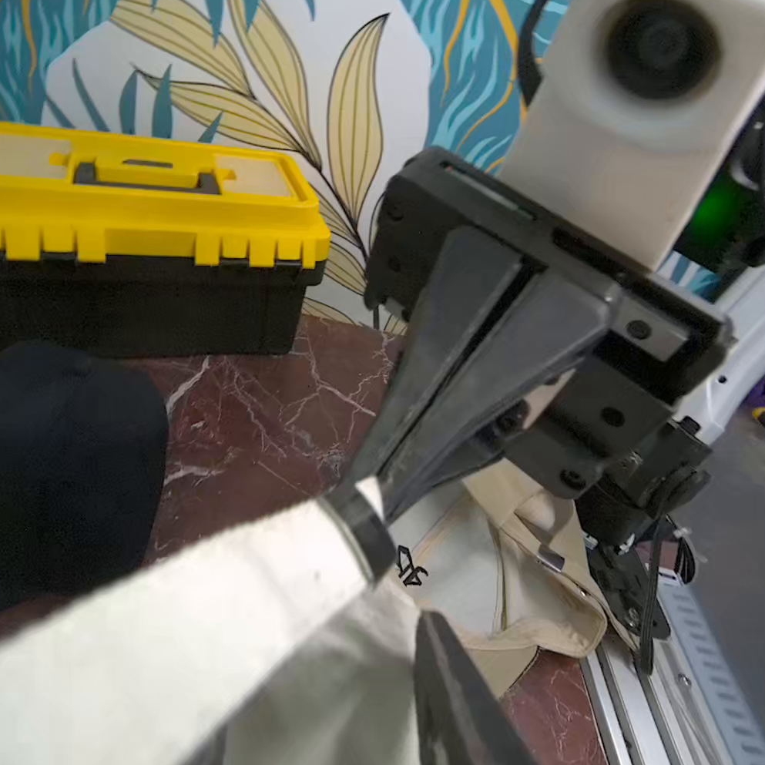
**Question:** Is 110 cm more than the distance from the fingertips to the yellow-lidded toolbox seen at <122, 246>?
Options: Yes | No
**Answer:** Yes

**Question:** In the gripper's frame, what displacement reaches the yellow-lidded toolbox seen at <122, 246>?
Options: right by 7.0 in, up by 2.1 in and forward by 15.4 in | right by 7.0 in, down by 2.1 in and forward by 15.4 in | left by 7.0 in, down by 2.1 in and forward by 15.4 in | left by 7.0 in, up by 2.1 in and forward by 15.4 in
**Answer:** left by 7.0 in, down by 2.1 in and forward by 15.4 in

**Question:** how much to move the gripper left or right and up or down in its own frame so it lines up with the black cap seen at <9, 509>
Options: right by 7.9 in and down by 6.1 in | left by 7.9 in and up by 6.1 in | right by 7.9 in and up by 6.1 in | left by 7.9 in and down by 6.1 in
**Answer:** left by 7.9 in and down by 6.1 in

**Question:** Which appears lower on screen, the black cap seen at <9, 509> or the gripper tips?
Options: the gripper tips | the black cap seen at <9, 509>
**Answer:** the gripper tips

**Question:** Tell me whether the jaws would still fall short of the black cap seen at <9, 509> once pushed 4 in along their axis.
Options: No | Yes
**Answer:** Yes

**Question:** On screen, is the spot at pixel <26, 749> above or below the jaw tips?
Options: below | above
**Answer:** below

